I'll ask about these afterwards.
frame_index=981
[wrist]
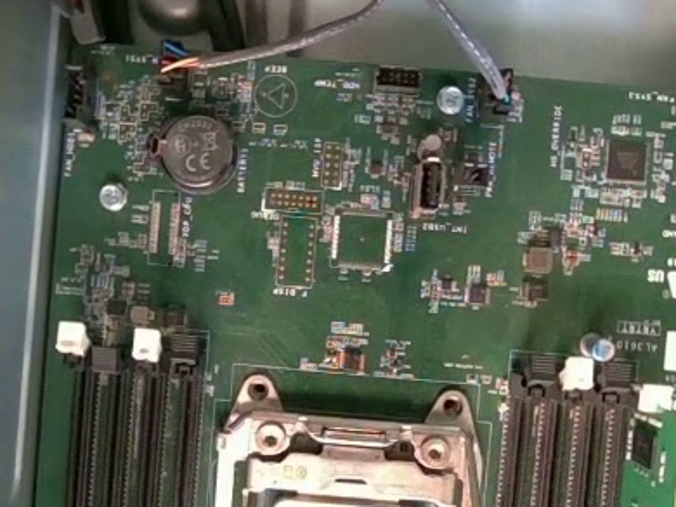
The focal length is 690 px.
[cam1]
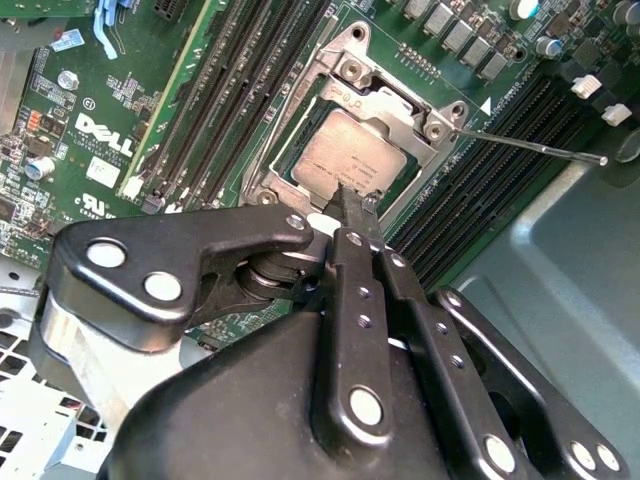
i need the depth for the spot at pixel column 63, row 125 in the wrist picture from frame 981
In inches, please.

~7.8 in.

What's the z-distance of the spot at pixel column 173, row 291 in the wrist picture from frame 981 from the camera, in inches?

~7.7 in.

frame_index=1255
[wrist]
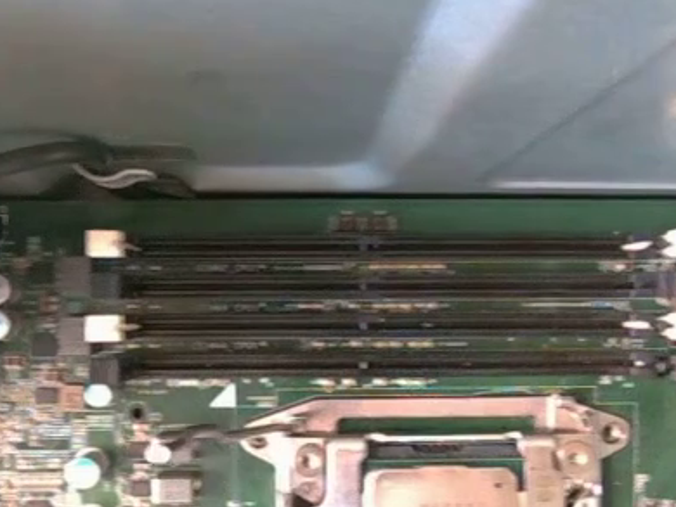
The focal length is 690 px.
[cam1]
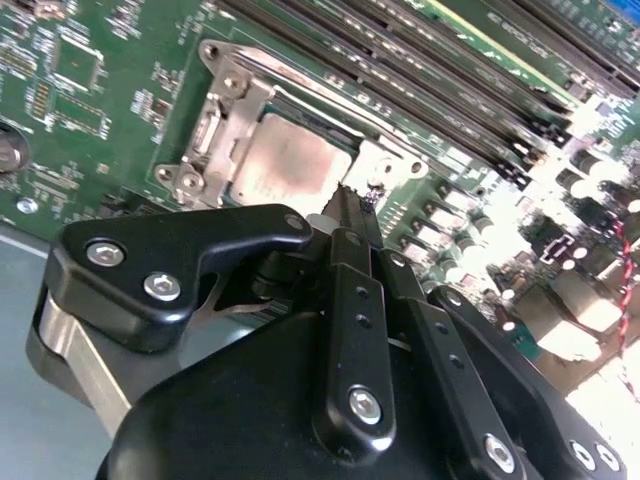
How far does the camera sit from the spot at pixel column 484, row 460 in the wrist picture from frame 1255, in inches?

~6.9 in.

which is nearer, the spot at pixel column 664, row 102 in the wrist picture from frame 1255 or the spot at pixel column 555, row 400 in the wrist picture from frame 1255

The spot at pixel column 664, row 102 in the wrist picture from frame 1255.

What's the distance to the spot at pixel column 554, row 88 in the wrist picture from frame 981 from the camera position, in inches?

~8.0 in.

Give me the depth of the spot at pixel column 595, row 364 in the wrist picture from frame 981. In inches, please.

~7.3 in.

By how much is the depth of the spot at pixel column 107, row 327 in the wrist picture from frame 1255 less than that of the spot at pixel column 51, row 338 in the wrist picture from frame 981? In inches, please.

1.4 in.

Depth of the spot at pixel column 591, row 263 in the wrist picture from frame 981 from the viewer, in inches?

~7.9 in.

